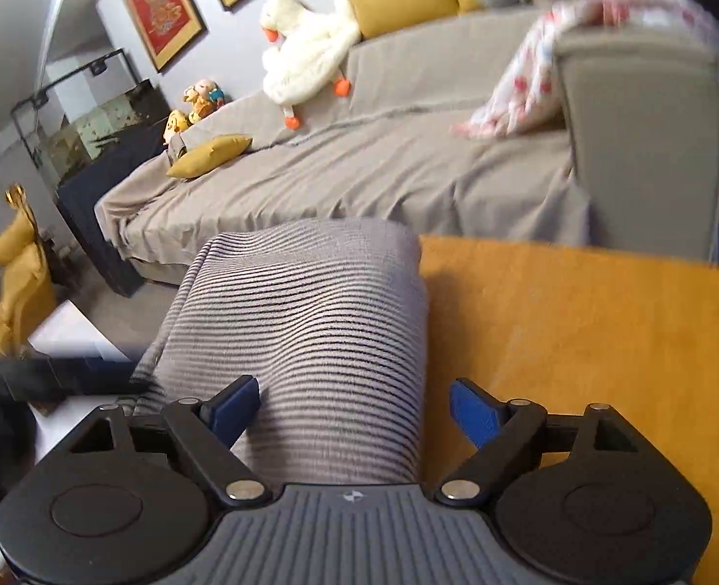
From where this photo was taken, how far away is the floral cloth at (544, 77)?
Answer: 19.2 inches
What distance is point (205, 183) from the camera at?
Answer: 52.8 inches
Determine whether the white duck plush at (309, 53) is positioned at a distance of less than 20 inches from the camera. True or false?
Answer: False
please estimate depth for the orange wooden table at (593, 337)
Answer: 6.8 inches
